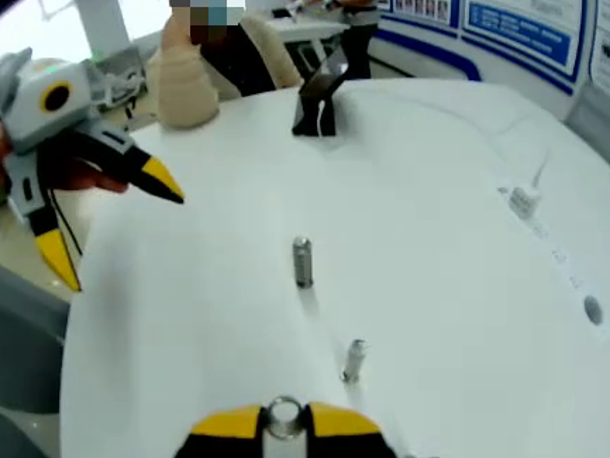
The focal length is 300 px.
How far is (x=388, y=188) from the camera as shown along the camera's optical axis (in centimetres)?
36.3

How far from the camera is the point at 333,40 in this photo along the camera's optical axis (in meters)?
1.800

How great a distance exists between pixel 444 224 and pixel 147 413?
0.356 meters

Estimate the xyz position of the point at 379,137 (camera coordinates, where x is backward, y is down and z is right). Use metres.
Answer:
(-0.459, -0.152, 0.122)

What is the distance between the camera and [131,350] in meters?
0.225

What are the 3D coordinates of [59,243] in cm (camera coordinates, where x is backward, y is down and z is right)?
(-15.0, 0.4, -16.5)

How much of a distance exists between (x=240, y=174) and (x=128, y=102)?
8.318 ft

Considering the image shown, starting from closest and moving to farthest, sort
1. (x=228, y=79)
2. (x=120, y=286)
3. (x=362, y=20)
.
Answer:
1. (x=120, y=286)
2. (x=228, y=79)
3. (x=362, y=20)

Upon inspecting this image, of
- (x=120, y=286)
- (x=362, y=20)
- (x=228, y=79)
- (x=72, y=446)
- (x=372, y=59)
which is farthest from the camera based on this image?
(x=372, y=59)

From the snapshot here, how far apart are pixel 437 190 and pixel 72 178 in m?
0.410

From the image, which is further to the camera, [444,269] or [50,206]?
[444,269]

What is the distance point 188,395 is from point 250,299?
103mm

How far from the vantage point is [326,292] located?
262 millimetres

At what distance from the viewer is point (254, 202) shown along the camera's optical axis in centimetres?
35.8

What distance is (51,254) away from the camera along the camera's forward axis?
144 mm

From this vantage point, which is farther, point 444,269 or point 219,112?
point 219,112

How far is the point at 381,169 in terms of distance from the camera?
0.393 metres

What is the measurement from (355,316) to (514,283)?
182mm

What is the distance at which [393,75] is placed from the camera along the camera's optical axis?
303.3cm

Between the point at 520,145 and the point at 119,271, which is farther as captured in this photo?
the point at 520,145

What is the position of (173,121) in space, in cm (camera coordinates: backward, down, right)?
(-53.1, -22.4, -25.9)

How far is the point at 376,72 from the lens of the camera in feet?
10.179

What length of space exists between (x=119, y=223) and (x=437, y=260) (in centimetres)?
40.3
